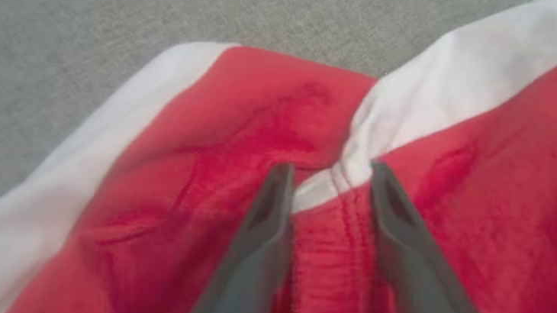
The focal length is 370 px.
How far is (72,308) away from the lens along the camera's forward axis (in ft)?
0.32

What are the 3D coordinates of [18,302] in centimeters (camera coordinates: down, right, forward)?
(3.5, -6.2, 9.9)

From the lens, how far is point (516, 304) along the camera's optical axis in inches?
3.52

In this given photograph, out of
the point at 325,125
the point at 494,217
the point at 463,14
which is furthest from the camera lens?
the point at 463,14

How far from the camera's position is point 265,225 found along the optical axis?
0.09 m

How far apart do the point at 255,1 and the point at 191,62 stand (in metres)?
0.04

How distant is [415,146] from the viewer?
11.4cm

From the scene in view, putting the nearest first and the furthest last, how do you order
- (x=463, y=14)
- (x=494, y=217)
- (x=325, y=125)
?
(x=494, y=217) → (x=325, y=125) → (x=463, y=14)

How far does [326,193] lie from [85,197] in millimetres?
66

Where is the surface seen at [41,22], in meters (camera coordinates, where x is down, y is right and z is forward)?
(-0.042, -0.073, 0.125)

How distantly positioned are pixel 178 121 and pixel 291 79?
0.121ft

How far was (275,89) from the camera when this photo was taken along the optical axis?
120mm

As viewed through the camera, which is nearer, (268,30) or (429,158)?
(429,158)

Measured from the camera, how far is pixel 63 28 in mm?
126

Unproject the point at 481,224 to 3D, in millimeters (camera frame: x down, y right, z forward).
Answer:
(19, 57, 98)

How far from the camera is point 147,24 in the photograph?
5.11 inches

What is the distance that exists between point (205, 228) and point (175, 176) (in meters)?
0.02

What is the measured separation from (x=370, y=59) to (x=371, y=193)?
0.06 meters

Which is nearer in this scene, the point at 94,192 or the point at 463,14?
the point at 94,192

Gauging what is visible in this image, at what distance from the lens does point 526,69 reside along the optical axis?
0.11 metres

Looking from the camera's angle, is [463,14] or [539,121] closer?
[539,121]

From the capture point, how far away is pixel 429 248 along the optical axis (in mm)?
75

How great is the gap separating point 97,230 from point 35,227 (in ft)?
0.05
